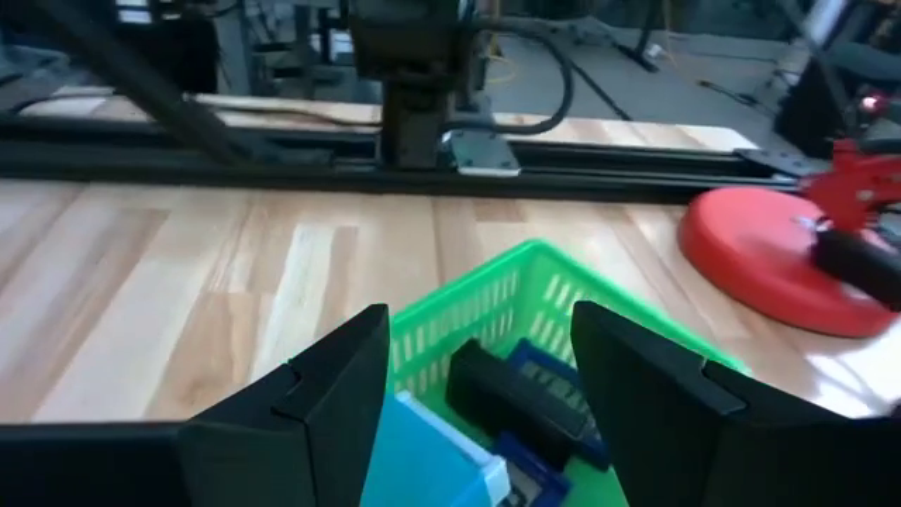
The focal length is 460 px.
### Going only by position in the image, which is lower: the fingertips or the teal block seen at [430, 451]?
the teal block seen at [430, 451]

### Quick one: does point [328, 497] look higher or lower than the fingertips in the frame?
lower

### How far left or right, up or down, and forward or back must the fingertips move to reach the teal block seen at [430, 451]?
left: 1.8 cm / down: 6.6 cm / forward: 3.1 cm

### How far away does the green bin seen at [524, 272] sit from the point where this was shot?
23.8 cm

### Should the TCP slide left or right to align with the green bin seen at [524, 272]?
right

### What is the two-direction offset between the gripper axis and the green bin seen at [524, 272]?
right: 2.7 cm / down: 3.8 cm

